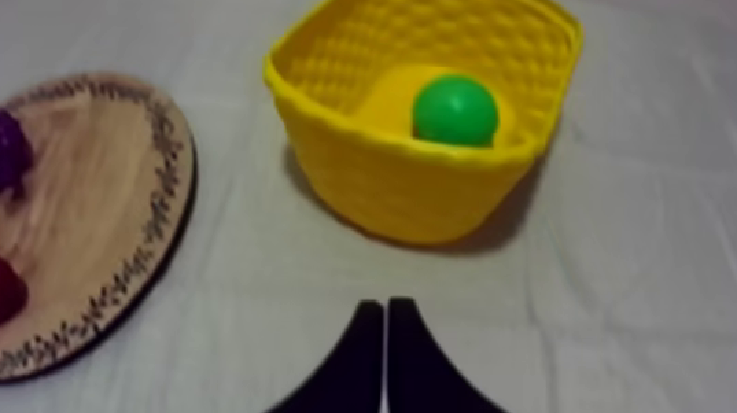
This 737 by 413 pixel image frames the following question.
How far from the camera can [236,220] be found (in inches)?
14.83

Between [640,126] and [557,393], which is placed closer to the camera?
[557,393]

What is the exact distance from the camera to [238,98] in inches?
17.99

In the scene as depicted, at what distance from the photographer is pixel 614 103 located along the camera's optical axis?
1.540 ft

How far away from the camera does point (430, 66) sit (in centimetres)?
47.0

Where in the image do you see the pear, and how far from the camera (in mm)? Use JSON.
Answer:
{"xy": [454, 111], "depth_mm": 360}

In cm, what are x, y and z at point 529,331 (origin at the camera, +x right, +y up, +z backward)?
(10.3, -8.1, -32.7)

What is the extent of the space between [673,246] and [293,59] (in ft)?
1.046

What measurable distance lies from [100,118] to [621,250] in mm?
447

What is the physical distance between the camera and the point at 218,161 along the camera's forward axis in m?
0.411

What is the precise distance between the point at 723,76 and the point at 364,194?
1.580ft

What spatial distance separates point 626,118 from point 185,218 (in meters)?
0.396

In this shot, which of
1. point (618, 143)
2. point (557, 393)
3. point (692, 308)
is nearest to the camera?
point (557, 393)

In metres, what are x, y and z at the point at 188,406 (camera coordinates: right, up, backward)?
(-0.109, -0.119, -0.291)

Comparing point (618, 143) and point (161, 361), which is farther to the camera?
point (618, 143)

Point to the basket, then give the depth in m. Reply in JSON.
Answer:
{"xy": [383, 183], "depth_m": 0.310}

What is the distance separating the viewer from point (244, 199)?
389mm

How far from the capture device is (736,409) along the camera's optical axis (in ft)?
0.929

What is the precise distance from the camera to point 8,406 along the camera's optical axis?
0.909 ft
